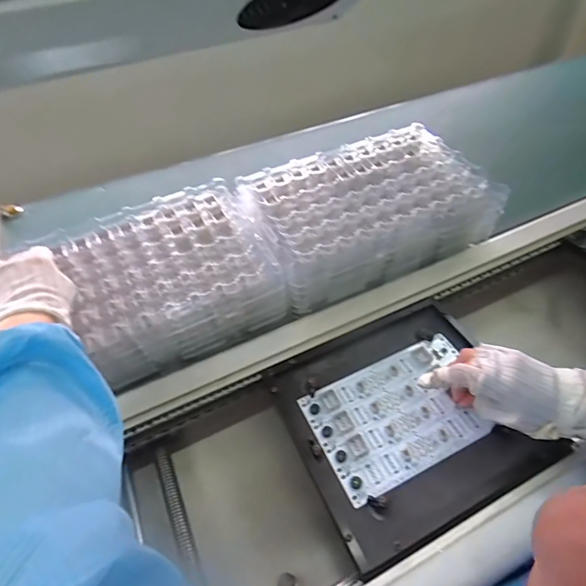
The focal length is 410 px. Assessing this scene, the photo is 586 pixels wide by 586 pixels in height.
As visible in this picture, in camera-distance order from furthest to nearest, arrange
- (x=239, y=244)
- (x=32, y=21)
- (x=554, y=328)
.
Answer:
1. (x=554, y=328)
2. (x=239, y=244)
3. (x=32, y=21)

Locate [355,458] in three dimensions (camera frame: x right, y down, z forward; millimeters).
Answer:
(67, 176, 433)

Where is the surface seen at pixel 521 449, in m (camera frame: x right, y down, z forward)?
(0.238, 0.163, 0.424)

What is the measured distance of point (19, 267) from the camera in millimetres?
405

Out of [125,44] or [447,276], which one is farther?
[447,276]

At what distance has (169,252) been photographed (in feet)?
1.764

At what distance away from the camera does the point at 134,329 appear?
466 mm

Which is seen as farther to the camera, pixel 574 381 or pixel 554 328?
pixel 554 328

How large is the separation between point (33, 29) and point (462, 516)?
0.613 m

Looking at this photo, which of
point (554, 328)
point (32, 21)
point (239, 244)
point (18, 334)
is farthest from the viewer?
point (554, 328)

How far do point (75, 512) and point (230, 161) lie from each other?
693mm

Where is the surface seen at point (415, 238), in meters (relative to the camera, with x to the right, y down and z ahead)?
(0.165, -0.073, 0.549)

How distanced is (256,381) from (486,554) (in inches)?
11.43

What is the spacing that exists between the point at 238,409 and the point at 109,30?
1.478 feet

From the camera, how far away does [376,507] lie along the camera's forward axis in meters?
0.402

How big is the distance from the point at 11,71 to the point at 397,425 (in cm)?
53.9

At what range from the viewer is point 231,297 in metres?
0.480

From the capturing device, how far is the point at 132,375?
19.74 inches

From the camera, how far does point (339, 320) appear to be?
0.543 metres

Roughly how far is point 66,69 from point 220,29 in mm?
161

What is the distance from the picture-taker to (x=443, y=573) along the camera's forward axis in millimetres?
357

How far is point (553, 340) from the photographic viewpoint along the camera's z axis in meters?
0.665

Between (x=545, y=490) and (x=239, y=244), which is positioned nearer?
(x=545, y=490)
